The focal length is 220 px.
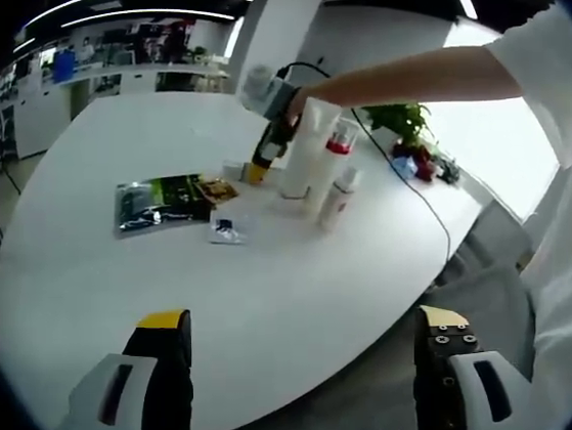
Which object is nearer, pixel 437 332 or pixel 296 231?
pixel 437 332

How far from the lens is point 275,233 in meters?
0.313

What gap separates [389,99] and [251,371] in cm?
36.0

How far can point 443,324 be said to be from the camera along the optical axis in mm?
74

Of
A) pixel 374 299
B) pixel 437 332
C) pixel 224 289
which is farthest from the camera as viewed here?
pixel 374 299

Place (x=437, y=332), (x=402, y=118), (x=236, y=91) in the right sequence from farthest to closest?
1. (x=236, y=91)
2. (x=402, y=118)
3. (x=437, y=332)

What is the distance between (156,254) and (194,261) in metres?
0.050

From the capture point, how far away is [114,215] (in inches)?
9.26

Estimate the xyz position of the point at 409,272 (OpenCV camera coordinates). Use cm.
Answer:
(22.0, 10.3, 33.2)

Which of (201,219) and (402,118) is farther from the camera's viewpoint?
(402,118)

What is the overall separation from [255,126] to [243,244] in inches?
19.88

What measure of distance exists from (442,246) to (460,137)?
1.966 meters

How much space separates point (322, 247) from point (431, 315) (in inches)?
9.36

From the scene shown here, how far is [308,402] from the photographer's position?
146 millimetres

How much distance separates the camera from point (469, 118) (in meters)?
1.427

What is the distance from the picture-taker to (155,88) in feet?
5.381

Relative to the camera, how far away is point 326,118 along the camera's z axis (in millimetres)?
267

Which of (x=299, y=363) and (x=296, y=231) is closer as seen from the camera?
(x=299, y=363)

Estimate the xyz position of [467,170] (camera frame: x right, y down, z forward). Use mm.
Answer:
(1805, -463, 1576)

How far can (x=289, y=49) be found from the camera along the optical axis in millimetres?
2202

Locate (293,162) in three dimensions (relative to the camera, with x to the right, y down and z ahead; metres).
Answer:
(0.010, -0.075, 0.302)

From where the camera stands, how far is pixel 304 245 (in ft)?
1.026

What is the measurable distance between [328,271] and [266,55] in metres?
2.792
